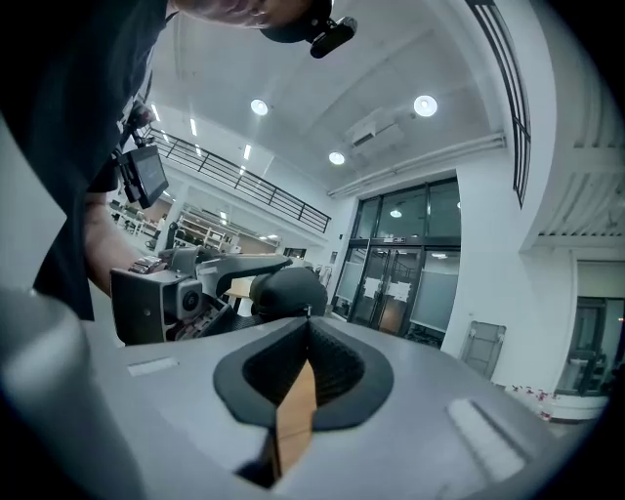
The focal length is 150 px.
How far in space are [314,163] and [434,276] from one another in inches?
213.47

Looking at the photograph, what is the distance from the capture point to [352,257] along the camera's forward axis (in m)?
4.878

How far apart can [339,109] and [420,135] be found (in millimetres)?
2332

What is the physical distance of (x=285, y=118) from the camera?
3972 mm

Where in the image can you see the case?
(286,290)

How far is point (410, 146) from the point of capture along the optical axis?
3.226 metres

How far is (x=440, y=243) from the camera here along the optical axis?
2.641m

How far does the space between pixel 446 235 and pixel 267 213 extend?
198.04 inches

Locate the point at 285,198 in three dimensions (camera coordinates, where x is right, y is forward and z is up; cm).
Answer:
(-85.4, 504.0, 161.5)

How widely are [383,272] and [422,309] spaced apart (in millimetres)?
1356

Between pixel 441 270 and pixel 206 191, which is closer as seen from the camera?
pixel 441 270

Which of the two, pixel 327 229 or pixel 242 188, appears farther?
pixel 327 229

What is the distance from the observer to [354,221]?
5.227 meters

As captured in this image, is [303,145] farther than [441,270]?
Yes

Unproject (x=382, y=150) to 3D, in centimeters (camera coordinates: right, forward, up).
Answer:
(221.0, 379.7, 285.8)

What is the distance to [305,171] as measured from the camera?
5738 mm

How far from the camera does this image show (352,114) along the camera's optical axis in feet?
10.985

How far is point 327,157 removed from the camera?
16.683 feet
